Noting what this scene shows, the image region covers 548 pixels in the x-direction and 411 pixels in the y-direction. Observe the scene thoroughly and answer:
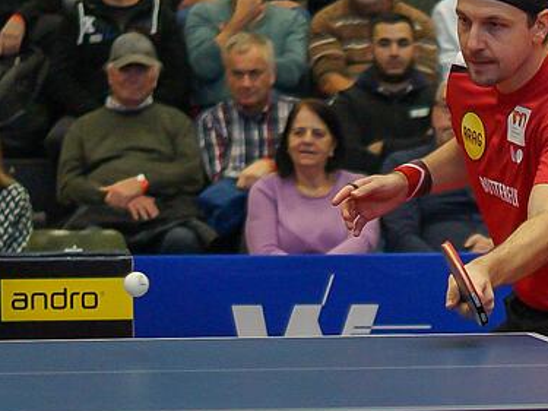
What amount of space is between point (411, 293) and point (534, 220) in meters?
5.63

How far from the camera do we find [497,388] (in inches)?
230

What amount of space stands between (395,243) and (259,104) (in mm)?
1456

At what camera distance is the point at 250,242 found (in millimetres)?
14300

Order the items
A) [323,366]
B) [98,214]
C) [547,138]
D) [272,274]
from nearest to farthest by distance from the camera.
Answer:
[323,366]
[547,138]
[272,274]
[98,214]

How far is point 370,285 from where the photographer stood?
12.9 m

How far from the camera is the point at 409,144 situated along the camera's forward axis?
50.1 feet

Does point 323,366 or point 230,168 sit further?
point 230,168

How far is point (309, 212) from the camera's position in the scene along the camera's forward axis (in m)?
14.2

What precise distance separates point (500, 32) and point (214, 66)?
29.0 ft

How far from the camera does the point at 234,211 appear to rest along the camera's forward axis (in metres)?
15.1

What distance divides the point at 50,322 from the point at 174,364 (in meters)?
2.78

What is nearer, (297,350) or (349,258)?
(297,350)

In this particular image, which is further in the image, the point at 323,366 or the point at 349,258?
the point at 349,258

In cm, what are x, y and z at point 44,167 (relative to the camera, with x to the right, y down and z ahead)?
(-123, -20, 1658)

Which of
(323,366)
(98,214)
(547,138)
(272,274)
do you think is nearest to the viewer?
(323,366)

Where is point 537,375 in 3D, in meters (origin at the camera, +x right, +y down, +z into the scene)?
(0.53, 0.34, 6.21)

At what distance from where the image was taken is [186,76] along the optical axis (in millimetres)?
16874

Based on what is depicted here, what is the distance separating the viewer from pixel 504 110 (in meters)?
8.37

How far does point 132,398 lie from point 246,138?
395 inches

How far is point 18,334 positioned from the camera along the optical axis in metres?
9.50

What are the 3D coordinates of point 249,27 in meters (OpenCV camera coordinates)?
(-0.13, -0.96, 16.74)

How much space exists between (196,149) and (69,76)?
1.39m
